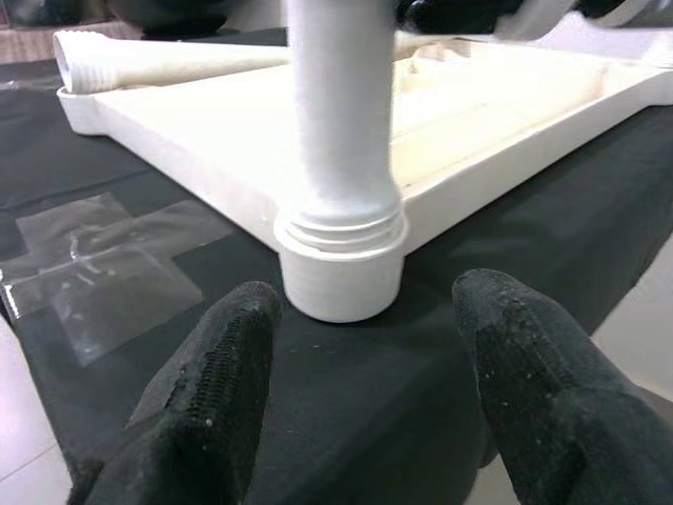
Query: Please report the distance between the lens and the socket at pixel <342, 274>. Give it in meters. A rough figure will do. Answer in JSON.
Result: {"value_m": 0.16}
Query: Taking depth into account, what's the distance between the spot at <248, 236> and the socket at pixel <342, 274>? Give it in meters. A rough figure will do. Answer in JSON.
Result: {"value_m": 0.09}
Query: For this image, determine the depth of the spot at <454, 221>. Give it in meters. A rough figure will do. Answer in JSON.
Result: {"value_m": 0.24}
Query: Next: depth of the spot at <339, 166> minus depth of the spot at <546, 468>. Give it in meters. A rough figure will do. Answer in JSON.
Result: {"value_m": 0.08}
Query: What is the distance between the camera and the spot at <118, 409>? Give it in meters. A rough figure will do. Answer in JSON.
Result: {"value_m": 0.14}
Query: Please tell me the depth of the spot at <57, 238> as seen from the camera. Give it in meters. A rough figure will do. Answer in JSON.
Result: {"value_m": 0.23}
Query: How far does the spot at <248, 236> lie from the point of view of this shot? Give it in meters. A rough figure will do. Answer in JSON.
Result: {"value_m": 0.23}
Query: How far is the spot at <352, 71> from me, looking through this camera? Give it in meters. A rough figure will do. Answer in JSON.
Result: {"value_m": 0.13}
